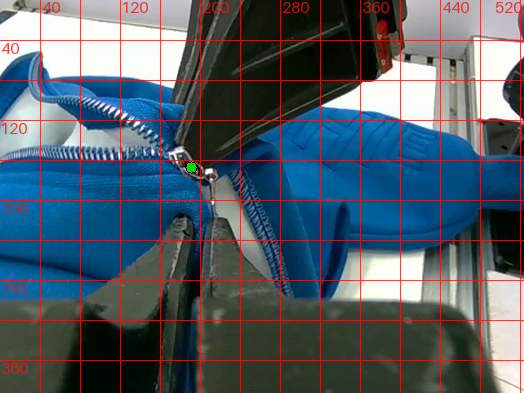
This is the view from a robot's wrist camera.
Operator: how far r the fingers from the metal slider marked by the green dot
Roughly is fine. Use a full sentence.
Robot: The straight-line distance between the gripper tips and the metal slider marked by the green dot is 2 cm.
